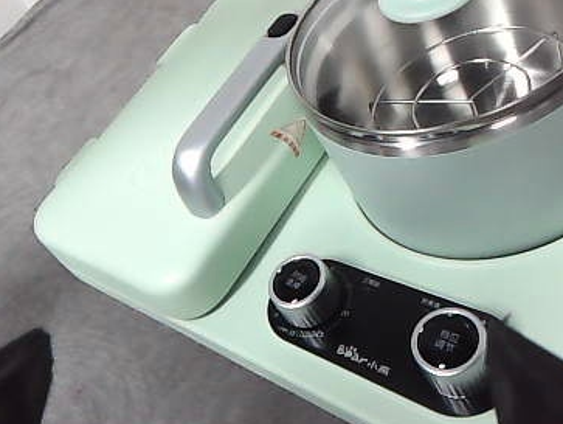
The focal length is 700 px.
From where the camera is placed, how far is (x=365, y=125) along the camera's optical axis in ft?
1.142

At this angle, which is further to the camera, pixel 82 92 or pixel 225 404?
pixel 82 92

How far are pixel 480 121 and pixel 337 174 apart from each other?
149mm

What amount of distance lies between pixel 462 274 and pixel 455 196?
0.164ft

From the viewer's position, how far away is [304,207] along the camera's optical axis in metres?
0.412

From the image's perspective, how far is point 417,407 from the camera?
0.310m

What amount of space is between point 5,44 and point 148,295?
0.643m

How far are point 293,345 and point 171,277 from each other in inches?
3.05

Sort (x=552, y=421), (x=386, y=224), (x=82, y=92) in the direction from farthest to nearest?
(x=82, y=92), (x=386, y=224), (x=552, y=421)

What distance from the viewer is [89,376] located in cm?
48.2

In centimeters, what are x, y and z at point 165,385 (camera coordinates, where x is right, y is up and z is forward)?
(-7.4, -11.0, 44.8)

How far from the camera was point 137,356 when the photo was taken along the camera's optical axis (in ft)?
1.557

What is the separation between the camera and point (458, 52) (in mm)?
331

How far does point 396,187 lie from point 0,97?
635mm

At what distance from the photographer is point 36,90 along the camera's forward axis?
0.780 m

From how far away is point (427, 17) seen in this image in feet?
0.981

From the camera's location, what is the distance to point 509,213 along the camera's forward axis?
1.028ft

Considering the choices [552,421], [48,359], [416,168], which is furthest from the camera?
[416,168]

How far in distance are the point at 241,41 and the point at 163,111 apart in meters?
0.074

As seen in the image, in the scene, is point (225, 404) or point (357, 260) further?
point (225, 404)

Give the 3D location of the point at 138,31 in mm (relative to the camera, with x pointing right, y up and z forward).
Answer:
(-158, 199, 763)

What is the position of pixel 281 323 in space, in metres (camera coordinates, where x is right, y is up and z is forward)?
(0.000, -0.058, 0.364)

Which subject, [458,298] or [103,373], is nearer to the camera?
[458,298]
